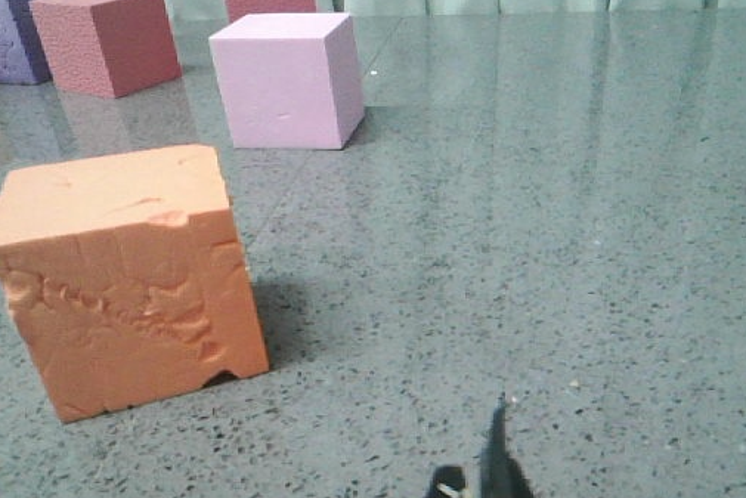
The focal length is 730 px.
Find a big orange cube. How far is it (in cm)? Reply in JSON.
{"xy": [132, 277], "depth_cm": 20.6}
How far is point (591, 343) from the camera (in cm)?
24.6
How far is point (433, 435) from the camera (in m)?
0.212
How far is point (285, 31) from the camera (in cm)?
38.9
